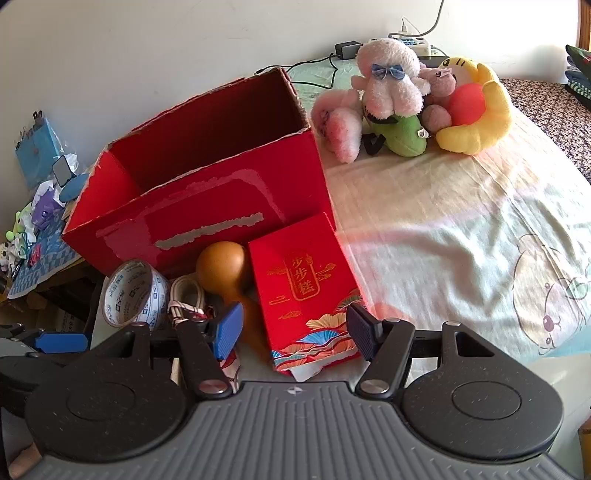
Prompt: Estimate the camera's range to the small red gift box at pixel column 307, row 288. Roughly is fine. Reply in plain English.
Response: Approximately 219 mm.

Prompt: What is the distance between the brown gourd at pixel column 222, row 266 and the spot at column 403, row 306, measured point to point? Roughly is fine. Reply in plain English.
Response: It comes to 169 mm.

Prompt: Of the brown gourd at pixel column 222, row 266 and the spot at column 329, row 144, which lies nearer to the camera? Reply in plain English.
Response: The brown gourd at pixel column 222, row 266 is closest.

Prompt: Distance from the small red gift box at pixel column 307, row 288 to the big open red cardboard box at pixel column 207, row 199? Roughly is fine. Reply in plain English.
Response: Around 118 mm, point to point.

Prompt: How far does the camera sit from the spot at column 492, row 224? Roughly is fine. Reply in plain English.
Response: 253 mm.

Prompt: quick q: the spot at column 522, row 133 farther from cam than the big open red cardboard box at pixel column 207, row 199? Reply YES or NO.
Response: YES

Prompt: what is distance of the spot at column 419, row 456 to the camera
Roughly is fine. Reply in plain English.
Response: I'd say 34 mm.

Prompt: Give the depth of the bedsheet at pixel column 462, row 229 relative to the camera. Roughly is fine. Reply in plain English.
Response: Maybe 260 mm.

